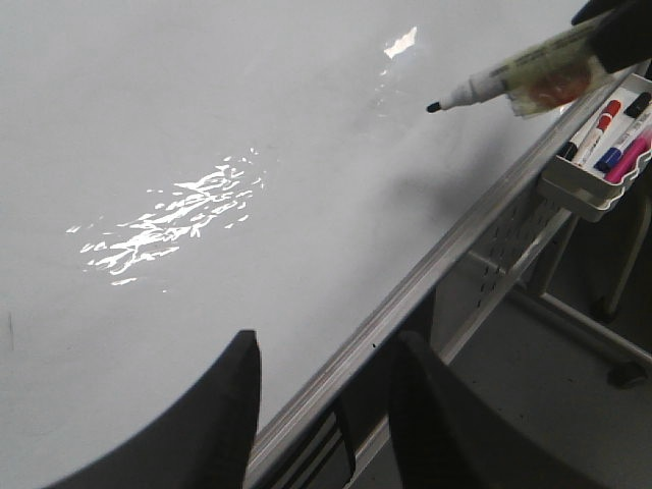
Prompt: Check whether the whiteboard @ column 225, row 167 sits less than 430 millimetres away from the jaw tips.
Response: yes

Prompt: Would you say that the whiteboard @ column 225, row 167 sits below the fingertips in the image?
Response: no

